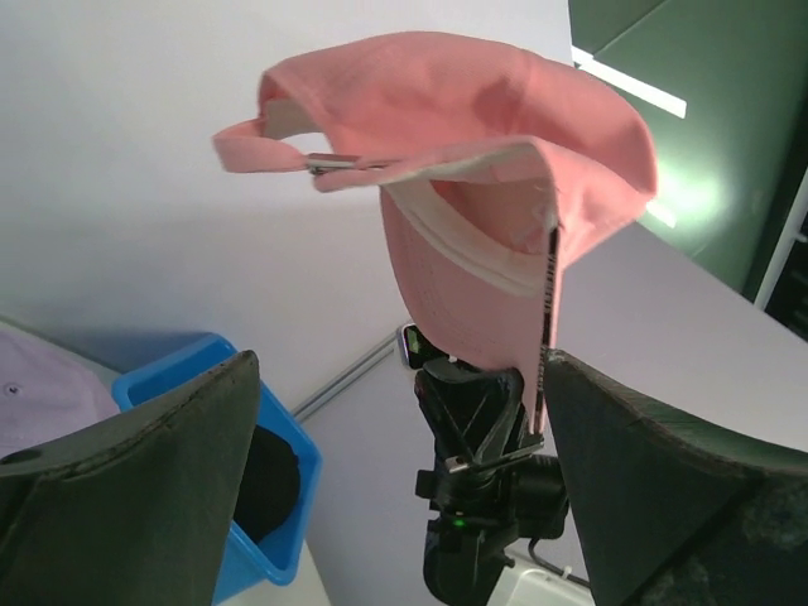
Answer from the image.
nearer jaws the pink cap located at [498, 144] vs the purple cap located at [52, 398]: the pink cap
